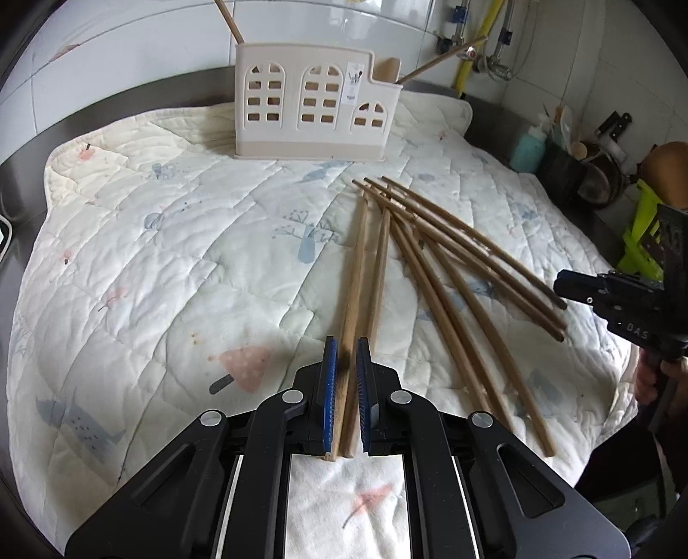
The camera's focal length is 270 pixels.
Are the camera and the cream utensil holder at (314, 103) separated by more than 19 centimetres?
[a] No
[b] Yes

[b] Yes

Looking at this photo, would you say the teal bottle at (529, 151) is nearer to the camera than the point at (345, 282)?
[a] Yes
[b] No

[b] No

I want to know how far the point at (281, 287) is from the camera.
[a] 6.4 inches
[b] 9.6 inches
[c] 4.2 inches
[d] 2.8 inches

[a] 6.4 inches

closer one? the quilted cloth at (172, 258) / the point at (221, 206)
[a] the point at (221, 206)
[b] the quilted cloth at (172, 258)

[b] the quilted cloth at (172, 258)

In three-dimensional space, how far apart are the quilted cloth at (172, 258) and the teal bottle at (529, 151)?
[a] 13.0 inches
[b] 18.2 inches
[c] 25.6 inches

[c] 25.6 inches

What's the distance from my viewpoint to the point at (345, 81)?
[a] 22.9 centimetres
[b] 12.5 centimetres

[a] 22.9 centimetres

